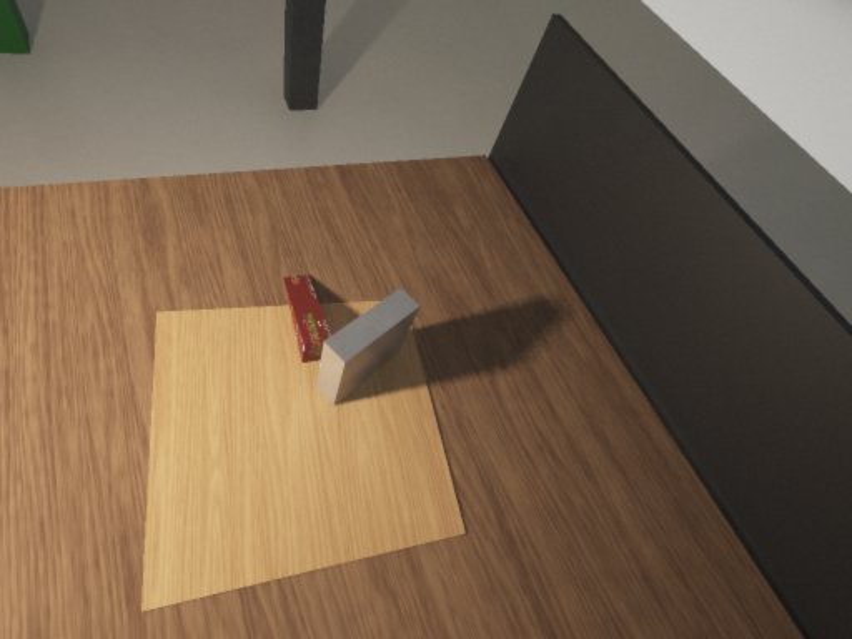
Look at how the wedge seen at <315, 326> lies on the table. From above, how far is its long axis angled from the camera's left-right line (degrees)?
71°.
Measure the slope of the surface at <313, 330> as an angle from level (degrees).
19°.
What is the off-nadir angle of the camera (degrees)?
37°.
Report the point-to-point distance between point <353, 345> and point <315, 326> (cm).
12.9cm.
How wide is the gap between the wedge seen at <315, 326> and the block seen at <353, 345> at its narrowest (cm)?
2.3cm.
